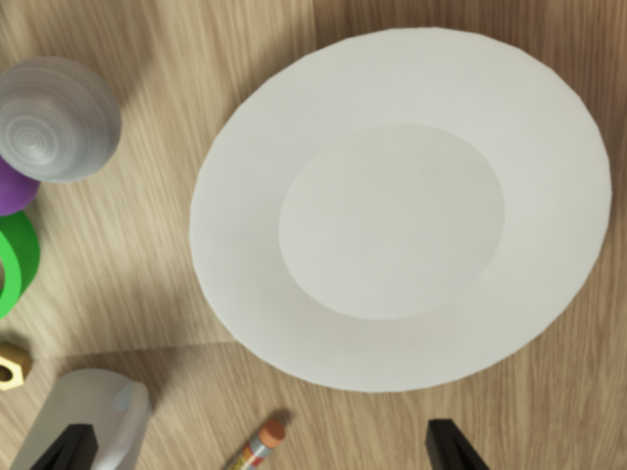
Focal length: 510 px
In the wrist camera view, aligning the jaws with the ball located at (x=53, y=119) takes a move of 84 mm left and 55 mm up.
To touch pixel (x=68, y=4), the robot must shift its gripper 90 mm left, 93 mm up and 152 mm forward.
The left/right displacement of the nut relative to the tool tip is 165 mm left.
The horizontal and vertical correction to target pixel (x=486, y=65) is 93 mm right and 70 mm up.
